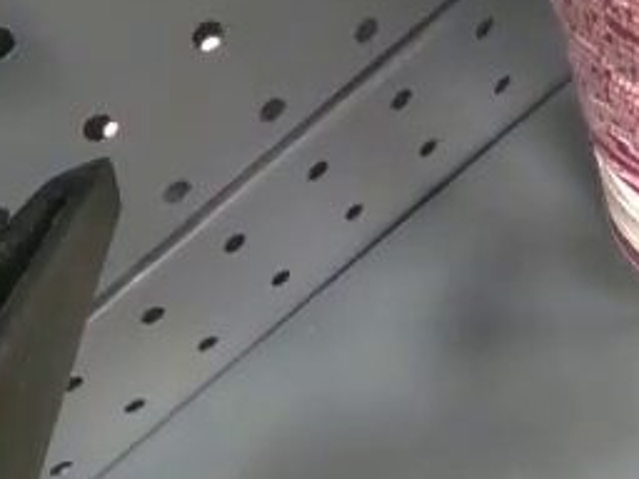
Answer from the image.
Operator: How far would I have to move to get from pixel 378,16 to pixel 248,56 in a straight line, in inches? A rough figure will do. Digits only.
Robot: 1
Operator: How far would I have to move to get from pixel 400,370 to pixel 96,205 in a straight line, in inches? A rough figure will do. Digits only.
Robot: 4
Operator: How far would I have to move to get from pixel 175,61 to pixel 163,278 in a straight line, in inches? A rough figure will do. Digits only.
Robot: 2
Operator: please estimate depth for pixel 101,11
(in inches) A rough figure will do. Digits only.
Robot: 5
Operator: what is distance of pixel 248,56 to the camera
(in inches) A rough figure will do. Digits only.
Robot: 6
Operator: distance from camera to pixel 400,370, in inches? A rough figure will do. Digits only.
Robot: 8
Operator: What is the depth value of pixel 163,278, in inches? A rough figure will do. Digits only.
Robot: 7
